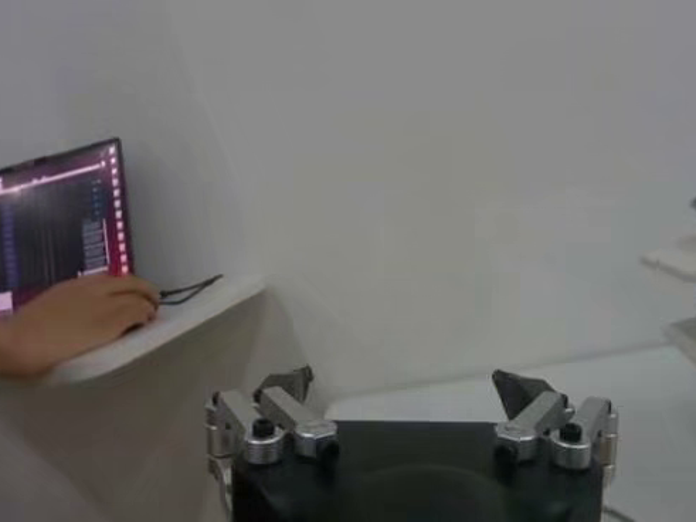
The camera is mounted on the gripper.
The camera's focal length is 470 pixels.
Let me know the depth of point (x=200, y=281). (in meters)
Approximately 0.740 meters

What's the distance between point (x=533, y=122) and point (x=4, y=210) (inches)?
Approximately 33.1 inches

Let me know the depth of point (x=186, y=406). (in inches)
Approximately 30.3 inches

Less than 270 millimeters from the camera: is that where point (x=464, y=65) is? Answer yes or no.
No

